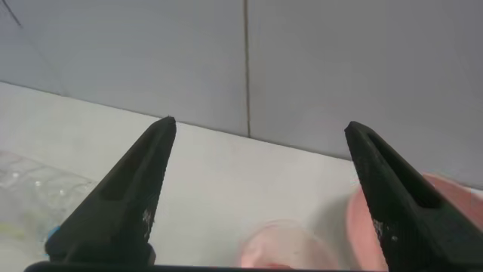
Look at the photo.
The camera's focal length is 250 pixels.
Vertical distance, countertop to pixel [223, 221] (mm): 0
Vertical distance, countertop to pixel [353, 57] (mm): 158
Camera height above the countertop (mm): 293
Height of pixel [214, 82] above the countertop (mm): 95
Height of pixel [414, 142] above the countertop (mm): 55
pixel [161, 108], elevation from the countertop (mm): 20
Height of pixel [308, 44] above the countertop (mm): 166
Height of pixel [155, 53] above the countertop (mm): 127
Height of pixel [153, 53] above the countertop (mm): 127
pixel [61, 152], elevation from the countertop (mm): 0
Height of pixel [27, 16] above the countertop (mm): 164
